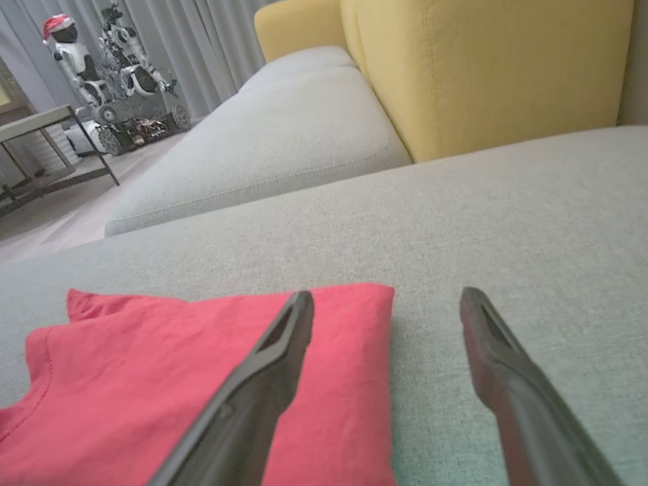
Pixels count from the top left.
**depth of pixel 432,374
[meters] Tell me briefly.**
Looking through the camera, pixel 432,374 is about 0.171 m away.

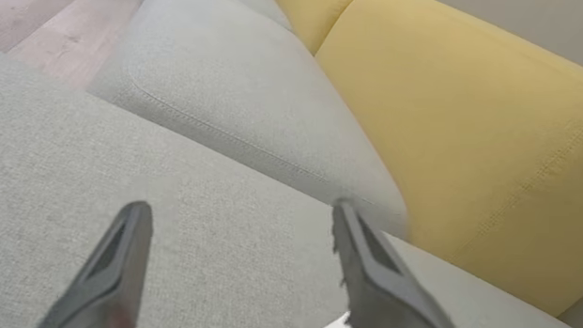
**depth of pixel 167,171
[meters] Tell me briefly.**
Looking through the camera, pixel 167,171 is about 0.383 m away.

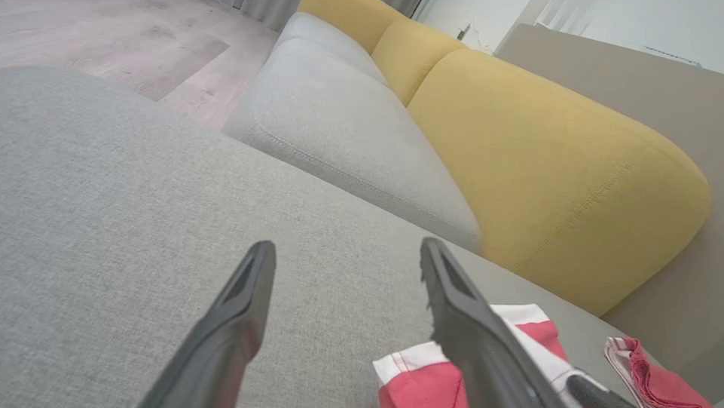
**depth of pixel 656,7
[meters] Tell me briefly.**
Looking through the camera, pixel 656,7 is about 1.455 m away.

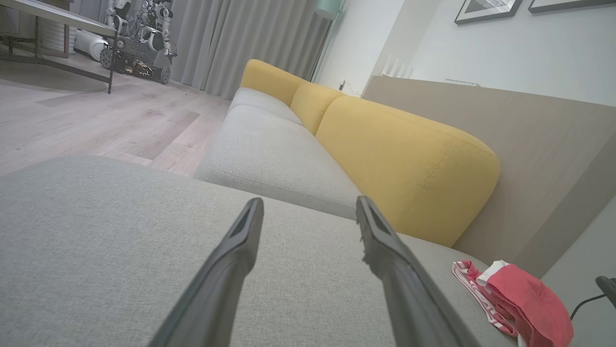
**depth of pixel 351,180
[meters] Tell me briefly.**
Looking through the camera, pixel 351,180 is about 0.964 m away.

